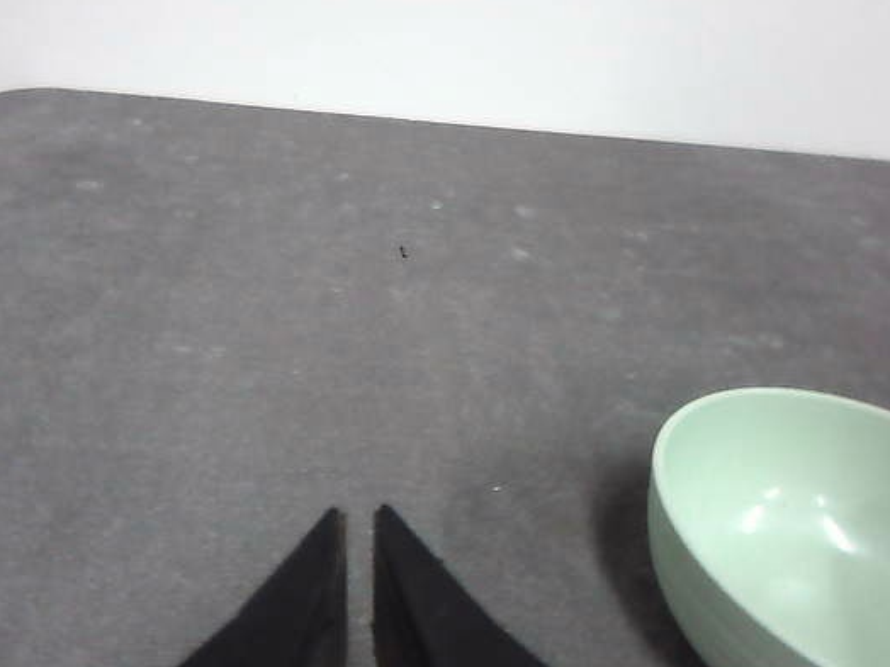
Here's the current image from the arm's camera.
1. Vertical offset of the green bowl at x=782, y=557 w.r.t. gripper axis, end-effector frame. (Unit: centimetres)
Down by 9.6 cm
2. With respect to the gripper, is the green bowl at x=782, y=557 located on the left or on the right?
Right
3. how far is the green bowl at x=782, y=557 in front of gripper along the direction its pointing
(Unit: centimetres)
Roughly 12.7 cm
